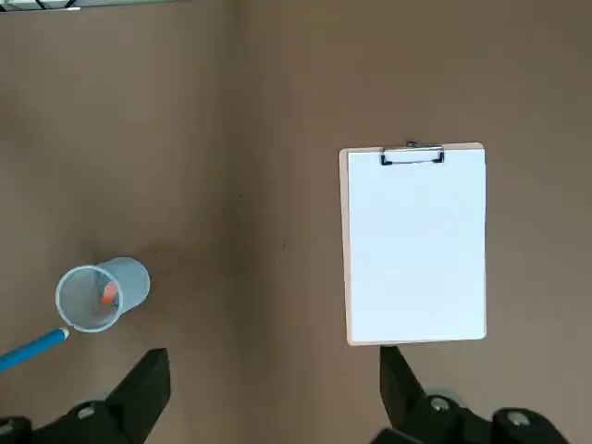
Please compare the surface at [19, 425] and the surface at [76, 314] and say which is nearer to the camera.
The surface at [19, 425]
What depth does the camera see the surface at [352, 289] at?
22.3 inches
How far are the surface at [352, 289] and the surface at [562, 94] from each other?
17.5 inches
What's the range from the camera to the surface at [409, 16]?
21.5 inches
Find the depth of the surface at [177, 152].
21.9 inches
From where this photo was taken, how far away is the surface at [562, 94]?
21.7 inches
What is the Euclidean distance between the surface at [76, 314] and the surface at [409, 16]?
25.7 inches
